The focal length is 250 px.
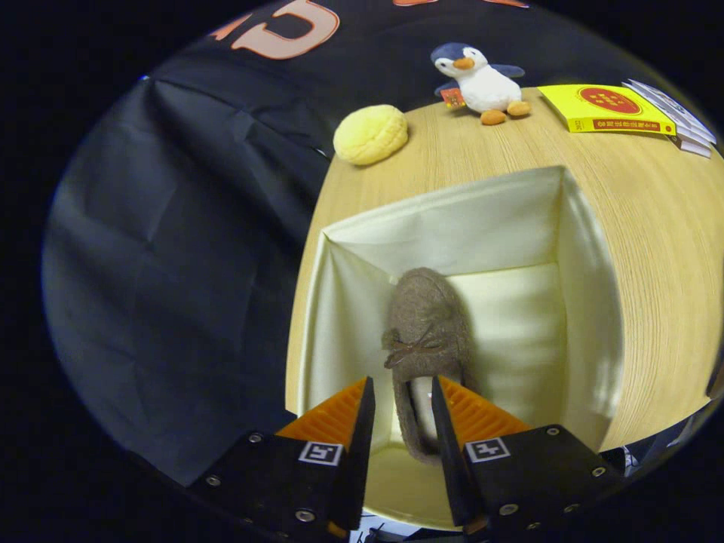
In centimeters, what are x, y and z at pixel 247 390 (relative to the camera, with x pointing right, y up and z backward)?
(-36.6, -40.4, -61.8)

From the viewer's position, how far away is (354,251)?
0.765 feet

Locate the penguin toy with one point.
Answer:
(483,79)

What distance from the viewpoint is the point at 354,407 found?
105mm

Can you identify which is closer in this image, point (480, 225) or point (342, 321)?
point (480, 225)

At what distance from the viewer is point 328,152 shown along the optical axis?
2.910 ft

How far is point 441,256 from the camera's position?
0.23 meters

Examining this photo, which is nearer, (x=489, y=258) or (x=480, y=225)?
(x=480, y=225)

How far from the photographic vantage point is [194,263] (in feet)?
1.98

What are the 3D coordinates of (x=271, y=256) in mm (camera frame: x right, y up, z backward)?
(-318, 60, -822)

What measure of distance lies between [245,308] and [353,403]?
0.69 metres

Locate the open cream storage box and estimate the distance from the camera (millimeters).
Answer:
(590, 301), 103 millimeters

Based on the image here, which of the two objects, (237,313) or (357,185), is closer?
(357,185)

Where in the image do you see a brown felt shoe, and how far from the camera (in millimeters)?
(427, 332), 218 millimeters

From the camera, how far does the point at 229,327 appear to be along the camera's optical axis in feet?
2.12

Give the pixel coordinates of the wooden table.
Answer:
[663,218]

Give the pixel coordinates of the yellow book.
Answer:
[605,109]

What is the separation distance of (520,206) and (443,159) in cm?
31.1

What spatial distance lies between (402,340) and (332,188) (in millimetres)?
473

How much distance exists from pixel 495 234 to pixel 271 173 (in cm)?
89.1

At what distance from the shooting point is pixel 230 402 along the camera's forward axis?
564mm

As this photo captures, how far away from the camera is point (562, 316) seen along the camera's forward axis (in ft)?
0.60
